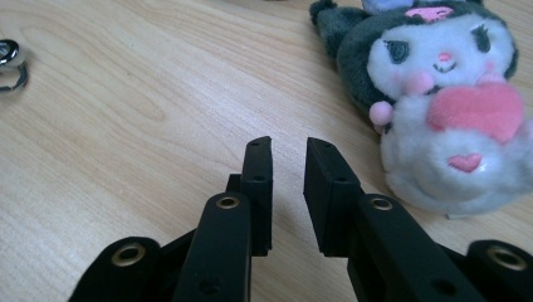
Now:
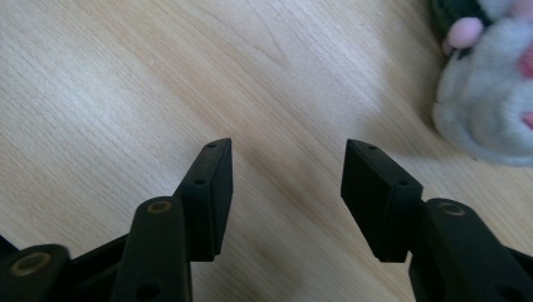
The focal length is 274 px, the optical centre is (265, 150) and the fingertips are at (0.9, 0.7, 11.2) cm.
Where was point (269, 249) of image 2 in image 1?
out of view
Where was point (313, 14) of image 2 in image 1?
[260, 126]
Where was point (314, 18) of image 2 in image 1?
[262, 128]
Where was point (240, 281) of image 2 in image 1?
out of view
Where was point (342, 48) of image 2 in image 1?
[292, 147]
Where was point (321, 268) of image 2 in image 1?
out of view
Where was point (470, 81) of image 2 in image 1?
[400, 146]
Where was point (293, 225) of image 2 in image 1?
out of view
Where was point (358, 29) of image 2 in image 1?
[301, 130]
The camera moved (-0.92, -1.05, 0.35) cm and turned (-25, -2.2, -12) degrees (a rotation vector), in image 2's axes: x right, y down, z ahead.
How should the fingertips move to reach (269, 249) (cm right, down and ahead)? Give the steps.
Match in image 1: out of view, so can't triangulate
Depth ~ 12.0 cm
Right of the camera = (x - centre x) * depth / focal length = (269 - 265) * 12.0 / 274 = 0.2 cm
Down from the camera = (y - centre y) * depth / focal length = (249 - 150) * 12.0 / 274 = 4.3 cm
Offset = (right, down, depth) - fingertips = (0.2, 4.3, 12.0) - (0.9, 0.7, 11.2) = (-0.7, 3.6, 0.8) cm
Is that point where the fingertips would close? no
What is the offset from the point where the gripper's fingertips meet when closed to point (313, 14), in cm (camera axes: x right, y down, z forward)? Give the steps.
Match in image 1: (260, 126)
Lens distortion: small
Without the rotation = (260, 126) rotated by (25, 2.2, 12) degrees = (290, -7)
Disparity in x = 290 - 313 = -23 px
Pixels from centre = 290 - 265 = 25 px
Depth = (focal length * move right - pixels from centre * move ahead) / disparity = (274 * (-0.92) - 25 * 0.35) / (-23) = (-252.08 - 8.75) / (-23) = -260.83 / (-23) = 11.3 cm
Right of the camera = (x - centre x) * depth / focal length = (313 - 265) * 11.3 / 274 = 2.0 cm
Down from the camera = (y - centre y) * depth / focal length = (14 - 150) * 11.3 / 274 = -5.6 cm
Offset = (right, down, depth) - fingertips = (2.0, -5.6, 11.3) - (0.9, 0.7, 11.2) = (1.1, -6.3, 0.1) cm
Is that point where the fingertips would close? no
